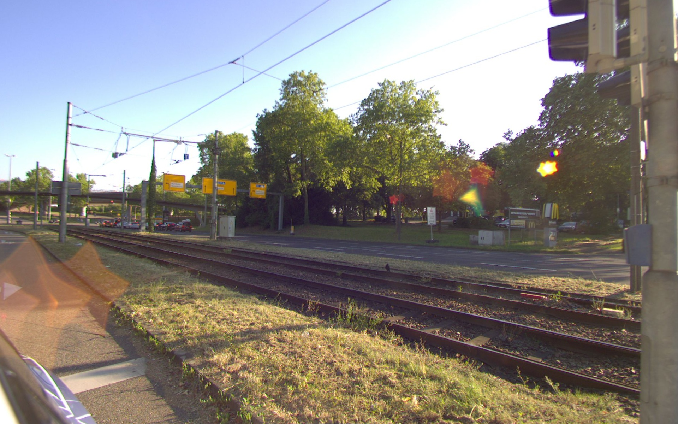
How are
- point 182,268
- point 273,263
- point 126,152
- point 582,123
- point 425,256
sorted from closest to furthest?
point 182,268 → point 273,263 → point 425,256 → point 126,152 → point 582,123

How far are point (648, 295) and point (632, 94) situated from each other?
26.8 feet

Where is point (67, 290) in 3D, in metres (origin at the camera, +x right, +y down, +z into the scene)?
(-5.74, 1.68, 7.59)

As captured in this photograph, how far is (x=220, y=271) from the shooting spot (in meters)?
11.6

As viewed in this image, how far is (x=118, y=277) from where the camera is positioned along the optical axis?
8340 mm

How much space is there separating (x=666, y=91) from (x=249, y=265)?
12977 millimetres

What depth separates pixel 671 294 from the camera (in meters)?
7.86

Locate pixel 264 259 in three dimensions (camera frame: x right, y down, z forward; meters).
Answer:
(-3.23, 2.19, 16.37)

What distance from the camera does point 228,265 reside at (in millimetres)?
12380

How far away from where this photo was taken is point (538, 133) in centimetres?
3691

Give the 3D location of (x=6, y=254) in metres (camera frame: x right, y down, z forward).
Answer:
(-14.79, 1.91, 15.94)

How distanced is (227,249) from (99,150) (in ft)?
32.5

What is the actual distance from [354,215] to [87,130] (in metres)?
35.9

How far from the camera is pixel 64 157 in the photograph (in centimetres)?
2047

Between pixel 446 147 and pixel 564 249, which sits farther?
pixel 446 147

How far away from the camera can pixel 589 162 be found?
1245 inches

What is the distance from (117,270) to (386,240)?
28.6 m

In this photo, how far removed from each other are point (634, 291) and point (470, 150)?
2688 centimetres

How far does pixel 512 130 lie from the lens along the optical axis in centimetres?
2933

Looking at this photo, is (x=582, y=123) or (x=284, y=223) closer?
(x=582, y=123)

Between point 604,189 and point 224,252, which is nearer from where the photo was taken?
point 224,252

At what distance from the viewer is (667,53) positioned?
62.9 inches

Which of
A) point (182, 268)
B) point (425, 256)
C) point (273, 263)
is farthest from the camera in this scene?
point (425, 256)
